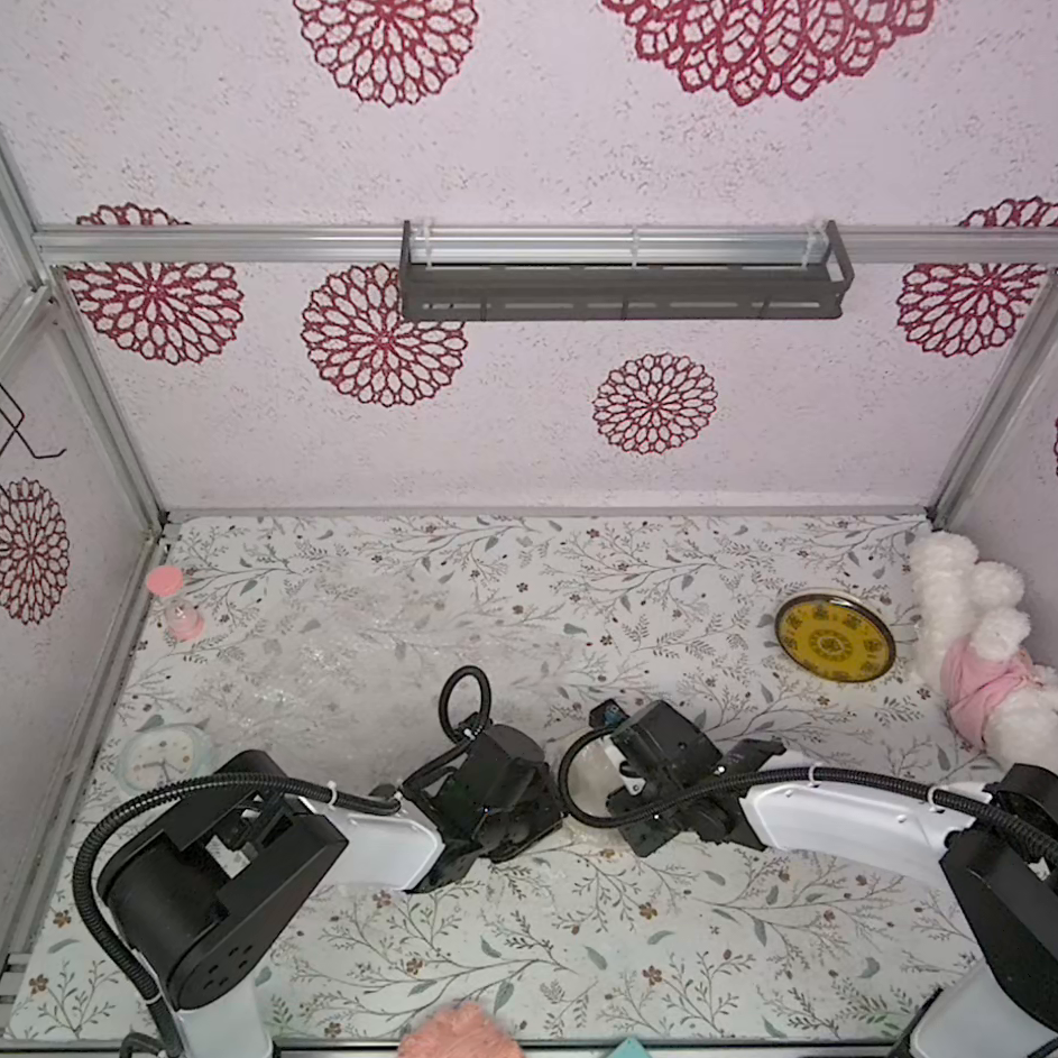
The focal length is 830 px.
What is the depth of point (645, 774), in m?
0.744
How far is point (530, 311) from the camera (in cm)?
90.8
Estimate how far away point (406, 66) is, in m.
0.822
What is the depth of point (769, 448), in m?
1.205
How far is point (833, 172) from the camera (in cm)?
90.6
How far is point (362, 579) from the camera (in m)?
1.162
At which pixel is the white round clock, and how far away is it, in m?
(150, 760), 0.950 m
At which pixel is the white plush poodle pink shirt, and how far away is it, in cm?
(975, 628), 93.8 cm
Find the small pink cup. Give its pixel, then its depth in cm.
(185, 623), 108.3 cm
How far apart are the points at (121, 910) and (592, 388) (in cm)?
86.2
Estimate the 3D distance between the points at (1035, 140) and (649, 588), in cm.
65.5
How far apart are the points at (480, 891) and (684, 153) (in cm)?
81.3
